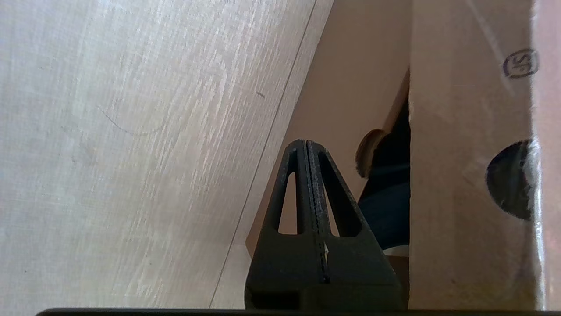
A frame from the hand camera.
Depth-wise, the point at 282,82 or the point at 47,77: which comes first? Tell me briefly.
Pretty sure it's the point at 47,77.
Estimate the real-world distance between the point at 42,191 and the point at 253,102. I need it in inches. No need to be exact. Tell me briefly.
Best guess: 8 inches.
Camera distance of the point at 70,84? I need it in inches. No need to be exact. Tell me briefly.
That's 9 inches.
Depth of the point at 42,191 from the viewer? I need it in inches. No need to be exact. Tell me briefly.
I'd estimate 9 inches.
Estimate how far from the lens the point at 42,55 is. I need it in inches. No need to be exact. Tell me briefly.
Somewhere near 8 inches.
Could you estimate how far the point at 253,102 is from the camera? I need it in inches. No need to be exact. Tell me briefly.
11 inches from the camera.
